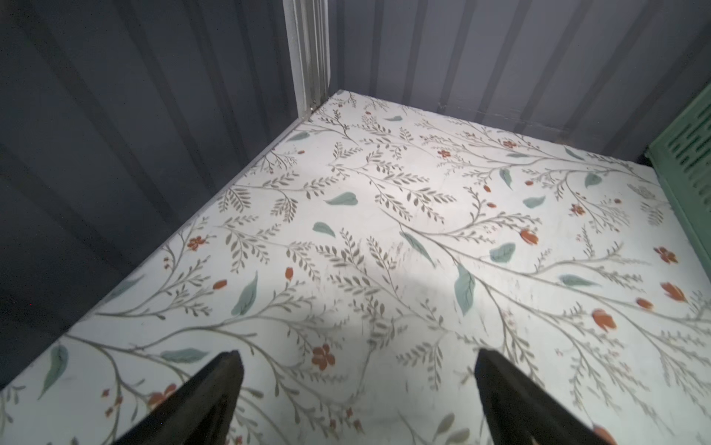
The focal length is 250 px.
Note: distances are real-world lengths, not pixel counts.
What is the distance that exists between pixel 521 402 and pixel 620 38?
15.37 inches

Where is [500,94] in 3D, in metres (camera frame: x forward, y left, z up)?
(0.342, -0.202, 0.164)

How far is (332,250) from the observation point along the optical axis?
0.212m

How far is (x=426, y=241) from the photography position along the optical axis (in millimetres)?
221

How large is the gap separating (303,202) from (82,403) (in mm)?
187

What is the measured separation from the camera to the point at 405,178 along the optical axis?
0.274m

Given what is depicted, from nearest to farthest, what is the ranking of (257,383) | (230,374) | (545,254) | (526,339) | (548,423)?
(548,423) → (230,374) → (257,383) → (526,339) → (545,254)

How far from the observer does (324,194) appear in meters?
0.254

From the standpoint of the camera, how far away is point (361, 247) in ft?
0.706

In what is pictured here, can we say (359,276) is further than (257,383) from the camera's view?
Yes

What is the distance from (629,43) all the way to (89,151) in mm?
521

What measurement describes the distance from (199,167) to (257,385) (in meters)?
0.227

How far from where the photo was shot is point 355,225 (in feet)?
0.755

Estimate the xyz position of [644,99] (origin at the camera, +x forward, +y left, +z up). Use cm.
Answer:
(29.0, -34.0, 13.4)

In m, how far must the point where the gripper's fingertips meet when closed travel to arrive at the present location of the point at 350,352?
0.073

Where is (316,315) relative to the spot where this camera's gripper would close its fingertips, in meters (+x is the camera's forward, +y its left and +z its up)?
(0.082, 0.027, -0.011)

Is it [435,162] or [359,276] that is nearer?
[359,276]

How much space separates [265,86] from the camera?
13.23 inches

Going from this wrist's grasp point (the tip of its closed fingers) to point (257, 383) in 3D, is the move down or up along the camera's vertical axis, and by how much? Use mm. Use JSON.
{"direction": "down", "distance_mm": 40}

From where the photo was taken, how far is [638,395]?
15.2cm

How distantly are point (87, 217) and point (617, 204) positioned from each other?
1.597ft

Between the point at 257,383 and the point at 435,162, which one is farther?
the point at 435,162

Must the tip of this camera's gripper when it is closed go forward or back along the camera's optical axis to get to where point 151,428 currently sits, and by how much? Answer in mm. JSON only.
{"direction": "back", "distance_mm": 35}

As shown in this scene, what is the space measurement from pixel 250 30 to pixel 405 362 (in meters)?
0.357

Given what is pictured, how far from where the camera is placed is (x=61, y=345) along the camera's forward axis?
158 millimetres

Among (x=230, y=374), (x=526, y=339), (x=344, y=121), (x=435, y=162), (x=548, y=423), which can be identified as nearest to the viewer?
(x=548, y=423)

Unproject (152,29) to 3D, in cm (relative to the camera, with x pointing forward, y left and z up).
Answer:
(20.2, 16.4, 14.6)
